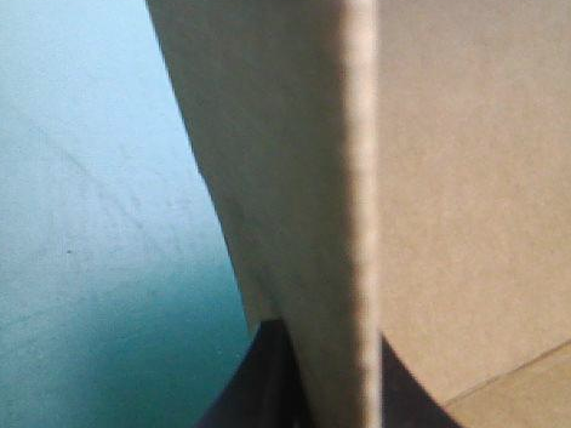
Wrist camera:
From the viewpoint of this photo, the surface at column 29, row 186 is 12.5 inches away.
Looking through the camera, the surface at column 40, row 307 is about 11.9 inches away.
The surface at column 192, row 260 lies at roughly 13.2 inches from the camera.
